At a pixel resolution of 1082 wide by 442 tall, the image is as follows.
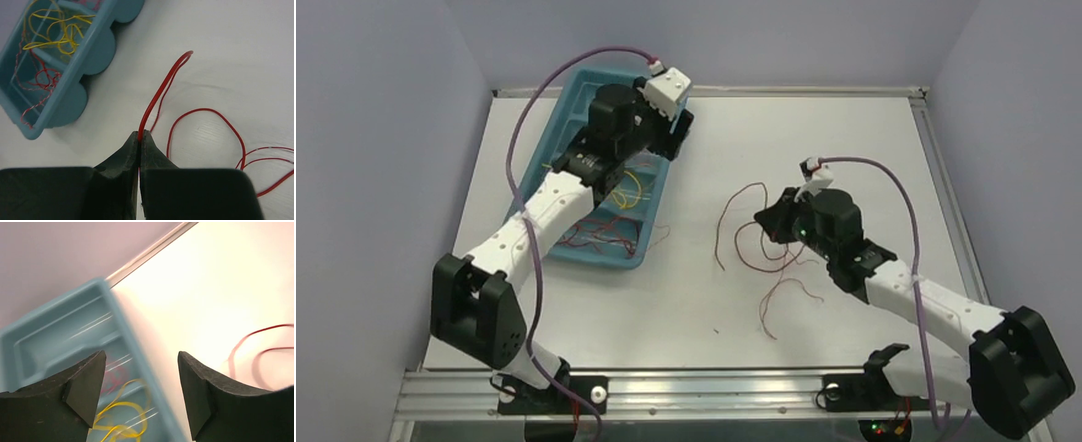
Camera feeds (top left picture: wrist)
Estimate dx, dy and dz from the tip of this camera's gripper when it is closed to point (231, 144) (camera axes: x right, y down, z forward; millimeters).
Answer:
(115, 25, 90)

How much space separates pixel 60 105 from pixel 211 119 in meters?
0.252

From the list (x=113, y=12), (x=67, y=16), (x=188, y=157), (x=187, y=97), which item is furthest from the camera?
(x=67, y=16)

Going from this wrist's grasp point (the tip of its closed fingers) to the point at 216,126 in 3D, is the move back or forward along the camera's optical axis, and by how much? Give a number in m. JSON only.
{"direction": "forward", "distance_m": 0.104}

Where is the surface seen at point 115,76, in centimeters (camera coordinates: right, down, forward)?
(-6.7, -7.1, 36.8)

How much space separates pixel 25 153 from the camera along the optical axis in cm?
44.6

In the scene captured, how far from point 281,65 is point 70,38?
44.3 centimetres

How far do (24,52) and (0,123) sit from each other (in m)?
0.238

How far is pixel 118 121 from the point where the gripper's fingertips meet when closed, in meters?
0.193

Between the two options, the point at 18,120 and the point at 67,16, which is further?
the point at 67,16

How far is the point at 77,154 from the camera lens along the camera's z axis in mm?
363

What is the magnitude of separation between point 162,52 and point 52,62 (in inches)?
8.50

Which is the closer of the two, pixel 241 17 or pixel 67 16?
pixel 241 17

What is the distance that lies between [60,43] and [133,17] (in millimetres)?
208

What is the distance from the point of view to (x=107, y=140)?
0.337m

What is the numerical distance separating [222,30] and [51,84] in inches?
15.37

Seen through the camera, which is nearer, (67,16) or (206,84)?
(206,84)

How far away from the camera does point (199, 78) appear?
0.282m

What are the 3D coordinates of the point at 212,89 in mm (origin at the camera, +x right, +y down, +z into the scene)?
(95, -32, 269)

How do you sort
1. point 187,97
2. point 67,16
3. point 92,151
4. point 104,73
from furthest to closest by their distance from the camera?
point 67,16 > point 104,73 > point 92,151 > point 187,97

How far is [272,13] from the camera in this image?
0.254 meters

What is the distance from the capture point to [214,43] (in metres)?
0.284

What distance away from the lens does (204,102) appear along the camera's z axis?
0.883 feet

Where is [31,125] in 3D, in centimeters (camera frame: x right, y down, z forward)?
(-20.5, 2.5, 31.7)

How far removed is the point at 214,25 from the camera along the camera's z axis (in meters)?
0.292

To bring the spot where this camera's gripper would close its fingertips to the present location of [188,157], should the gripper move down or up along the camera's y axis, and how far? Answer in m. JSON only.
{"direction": "down", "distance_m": 0.048}

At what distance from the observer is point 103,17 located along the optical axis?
29.4 cm
